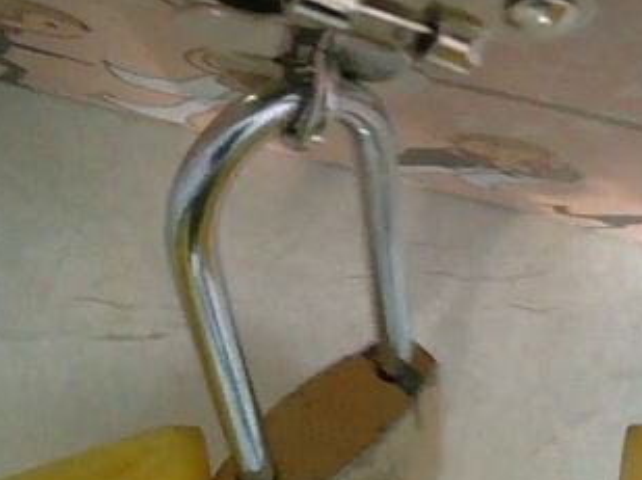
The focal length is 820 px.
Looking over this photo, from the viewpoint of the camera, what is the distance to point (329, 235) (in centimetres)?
13.1

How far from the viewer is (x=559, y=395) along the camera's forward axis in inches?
5.99

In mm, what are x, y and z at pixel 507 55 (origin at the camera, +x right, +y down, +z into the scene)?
(17, -16, 70)

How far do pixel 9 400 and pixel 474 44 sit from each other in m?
0.08

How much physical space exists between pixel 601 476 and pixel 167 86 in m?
0.11

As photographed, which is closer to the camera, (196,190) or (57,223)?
(196,190)

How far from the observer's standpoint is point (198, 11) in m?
0.06

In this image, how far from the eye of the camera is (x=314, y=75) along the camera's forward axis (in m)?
0.07

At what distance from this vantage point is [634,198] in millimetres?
119

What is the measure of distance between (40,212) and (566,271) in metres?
0.10

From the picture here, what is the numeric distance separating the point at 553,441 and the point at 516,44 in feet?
0.34

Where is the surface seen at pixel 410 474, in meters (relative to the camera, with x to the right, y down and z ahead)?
(0.011, 0.027, 0.098)

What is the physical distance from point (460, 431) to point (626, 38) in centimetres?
9.2

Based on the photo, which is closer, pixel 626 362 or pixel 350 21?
pixel 350 21

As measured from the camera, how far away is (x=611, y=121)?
0.279ft

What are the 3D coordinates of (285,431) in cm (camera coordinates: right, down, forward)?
(-0.4, 2.1, 9.4)

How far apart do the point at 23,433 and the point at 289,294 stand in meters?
0.04

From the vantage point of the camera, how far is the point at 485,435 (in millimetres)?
144

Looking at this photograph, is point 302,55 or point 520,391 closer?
point 302,55

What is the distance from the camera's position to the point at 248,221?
12.5 centimetres

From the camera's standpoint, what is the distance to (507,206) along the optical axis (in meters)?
0.14

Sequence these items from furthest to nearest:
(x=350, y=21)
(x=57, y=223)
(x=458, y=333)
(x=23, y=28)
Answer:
(x=458, y=333) > (x=57, y=223) > (x=23, y=28) > (x=350, y=21)

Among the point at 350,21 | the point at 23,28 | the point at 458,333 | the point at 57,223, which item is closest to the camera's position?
the point at 350,21
